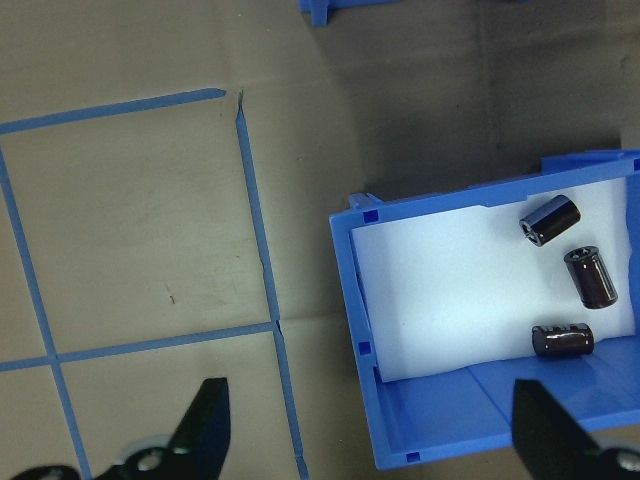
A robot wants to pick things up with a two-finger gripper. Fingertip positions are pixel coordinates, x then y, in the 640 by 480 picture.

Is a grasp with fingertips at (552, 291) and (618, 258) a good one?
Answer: Yes

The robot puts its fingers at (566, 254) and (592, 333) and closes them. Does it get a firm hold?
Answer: No

